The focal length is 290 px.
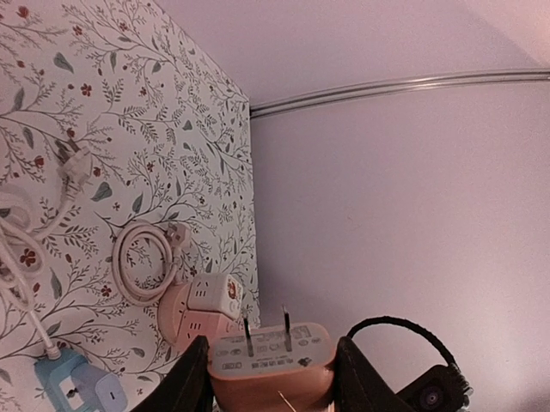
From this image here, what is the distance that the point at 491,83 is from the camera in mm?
621

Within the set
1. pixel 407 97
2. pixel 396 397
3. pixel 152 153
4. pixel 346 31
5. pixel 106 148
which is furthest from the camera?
pixel 407 97

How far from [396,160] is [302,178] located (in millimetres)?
250

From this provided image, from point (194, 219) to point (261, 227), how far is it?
1.060ft

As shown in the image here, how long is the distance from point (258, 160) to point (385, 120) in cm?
36.7

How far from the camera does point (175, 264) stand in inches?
15.14

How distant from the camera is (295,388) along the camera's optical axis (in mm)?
77

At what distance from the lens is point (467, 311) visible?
57.6 centimetres

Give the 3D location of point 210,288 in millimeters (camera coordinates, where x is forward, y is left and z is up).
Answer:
(383, 84, -119)

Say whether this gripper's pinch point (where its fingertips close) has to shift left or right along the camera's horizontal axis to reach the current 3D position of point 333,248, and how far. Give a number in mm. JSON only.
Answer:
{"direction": "right", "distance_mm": 152}

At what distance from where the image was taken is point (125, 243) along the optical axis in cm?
32.1

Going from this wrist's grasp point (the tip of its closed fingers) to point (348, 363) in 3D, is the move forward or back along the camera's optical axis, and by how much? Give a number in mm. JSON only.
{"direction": "back", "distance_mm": 18}

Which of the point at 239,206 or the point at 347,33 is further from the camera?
the point at 239,206

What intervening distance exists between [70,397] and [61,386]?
16 mm

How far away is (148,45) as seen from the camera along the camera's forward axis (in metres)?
0.393

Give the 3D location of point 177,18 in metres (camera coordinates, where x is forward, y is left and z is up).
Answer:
(0.456, 0.177, 0.343)

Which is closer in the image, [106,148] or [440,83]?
[106,148]

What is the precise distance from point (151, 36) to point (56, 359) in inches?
18.32

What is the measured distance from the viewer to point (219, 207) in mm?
567

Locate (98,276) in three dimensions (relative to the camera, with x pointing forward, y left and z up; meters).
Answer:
(0.281, 0.194, -0.084)

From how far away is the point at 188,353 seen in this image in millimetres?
79

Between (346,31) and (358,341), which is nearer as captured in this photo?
(346,31)

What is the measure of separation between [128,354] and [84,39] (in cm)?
39.3

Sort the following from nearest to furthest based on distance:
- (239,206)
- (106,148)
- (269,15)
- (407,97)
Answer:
(106,148) → (269,15) → (239,206) → (407,97)

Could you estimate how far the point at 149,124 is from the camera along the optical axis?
0.393m

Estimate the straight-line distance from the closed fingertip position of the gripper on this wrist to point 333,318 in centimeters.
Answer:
65.8

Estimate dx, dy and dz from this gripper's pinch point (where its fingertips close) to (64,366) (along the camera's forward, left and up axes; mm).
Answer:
(96, 187, -95)
